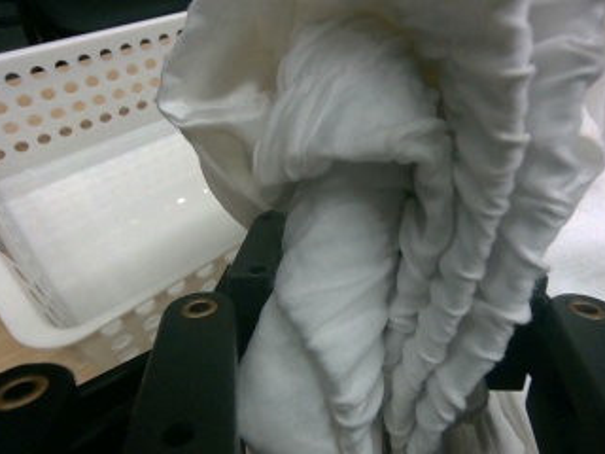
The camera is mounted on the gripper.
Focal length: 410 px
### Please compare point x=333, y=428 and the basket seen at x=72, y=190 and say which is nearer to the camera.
Point x=333, y=428, by the look of it.

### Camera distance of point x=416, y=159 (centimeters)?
About 6.3 centimeters from the camera.

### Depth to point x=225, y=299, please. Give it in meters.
Point x=225, y=299 sits about 0.075 meters away.

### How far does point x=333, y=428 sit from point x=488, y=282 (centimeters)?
It's about 3.7 centimeters.

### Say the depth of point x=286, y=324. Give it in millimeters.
I'd say 72 millimeters.

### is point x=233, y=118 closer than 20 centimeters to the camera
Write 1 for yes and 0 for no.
1

